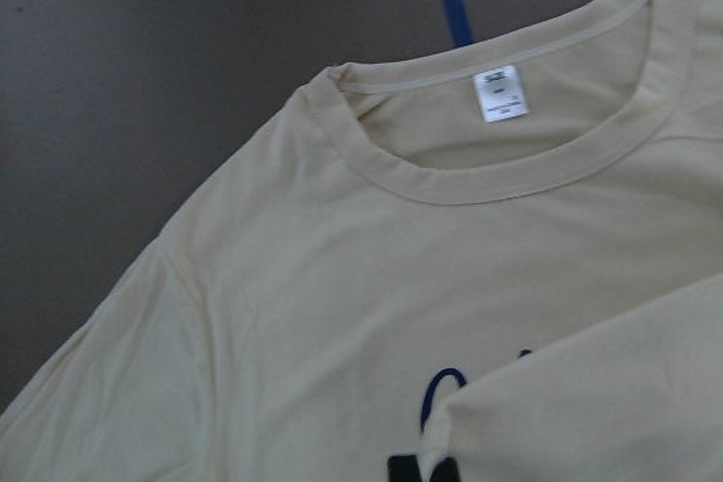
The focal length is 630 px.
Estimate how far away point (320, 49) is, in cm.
34.8
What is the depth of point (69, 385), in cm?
37.7
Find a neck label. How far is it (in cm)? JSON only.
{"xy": [500, 94], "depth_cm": 31.2}
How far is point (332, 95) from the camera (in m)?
0.333
